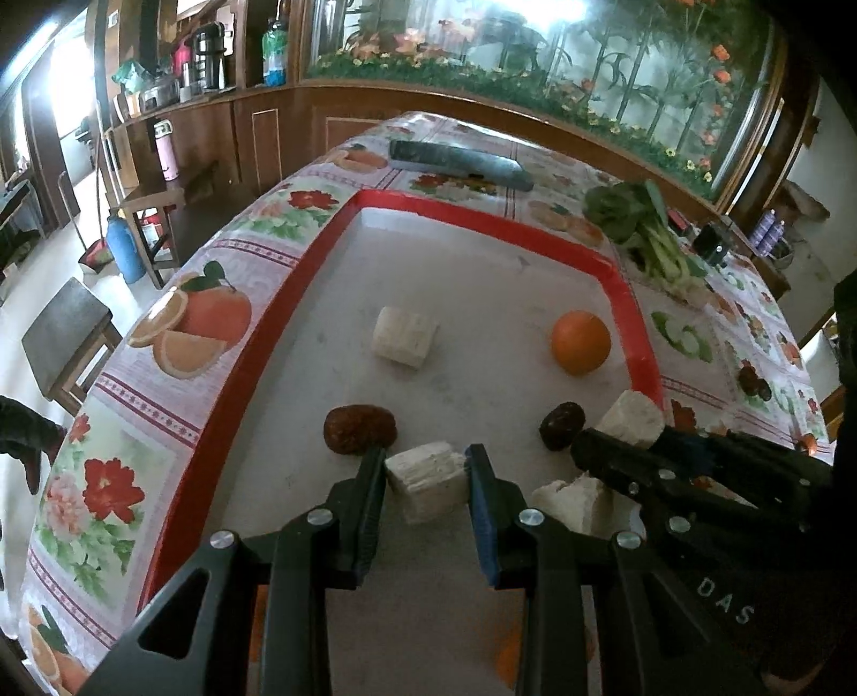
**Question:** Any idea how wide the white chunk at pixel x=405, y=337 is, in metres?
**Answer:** 0.026 metres

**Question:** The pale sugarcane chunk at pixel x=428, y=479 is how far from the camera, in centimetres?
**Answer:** 10.1 centimetres

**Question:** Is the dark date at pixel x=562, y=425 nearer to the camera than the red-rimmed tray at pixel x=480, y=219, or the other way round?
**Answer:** The dark date

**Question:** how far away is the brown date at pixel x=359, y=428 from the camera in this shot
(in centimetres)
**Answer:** 12.3 centimetres

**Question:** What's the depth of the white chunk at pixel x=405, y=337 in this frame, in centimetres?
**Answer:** 14.5 centimetres

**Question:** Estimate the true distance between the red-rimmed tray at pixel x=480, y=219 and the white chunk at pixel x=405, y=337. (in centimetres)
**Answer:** 12.1 centimetres

